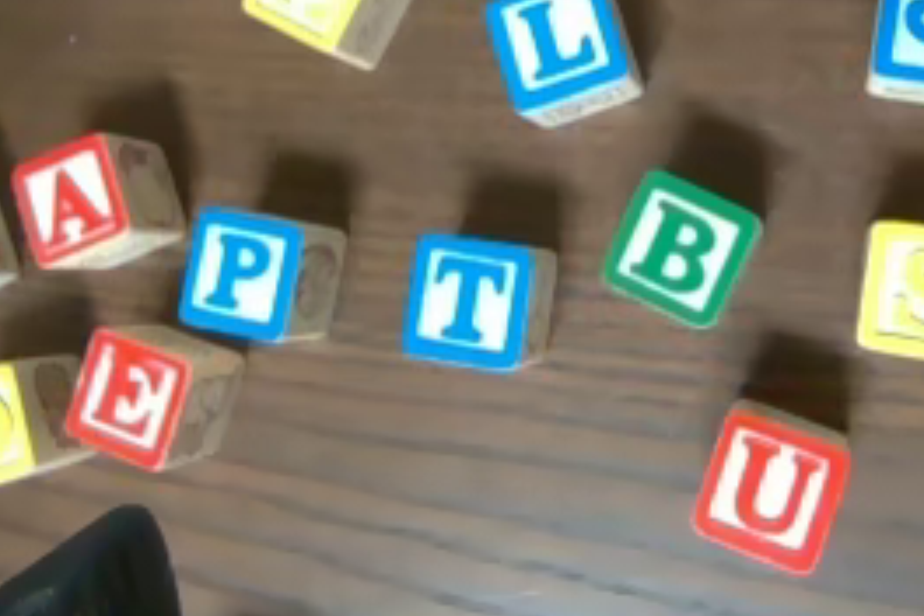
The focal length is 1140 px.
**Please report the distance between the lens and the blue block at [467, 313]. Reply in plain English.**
That's 28.1 cm.

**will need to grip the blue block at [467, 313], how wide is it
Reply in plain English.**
3.0 cm wide.

